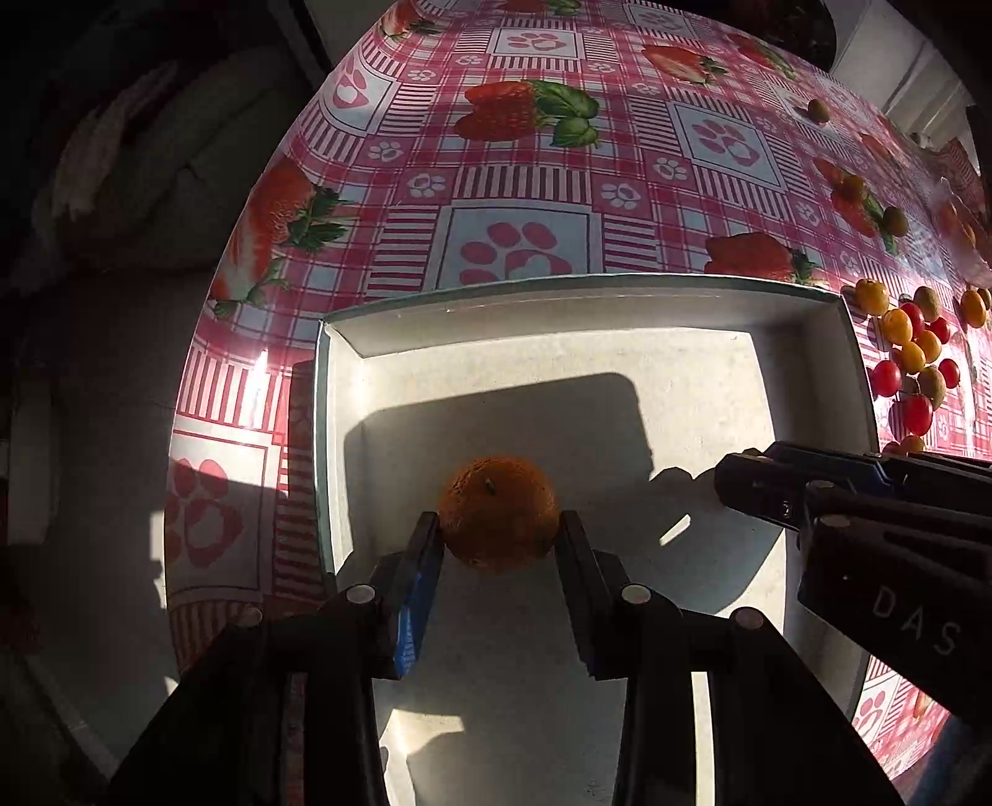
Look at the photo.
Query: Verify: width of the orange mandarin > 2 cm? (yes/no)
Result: Yes
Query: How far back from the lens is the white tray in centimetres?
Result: 12.6 cm
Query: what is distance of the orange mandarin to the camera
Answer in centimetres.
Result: 10.5 cm
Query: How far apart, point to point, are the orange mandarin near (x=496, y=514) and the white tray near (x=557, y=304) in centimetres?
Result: 7.3 cm
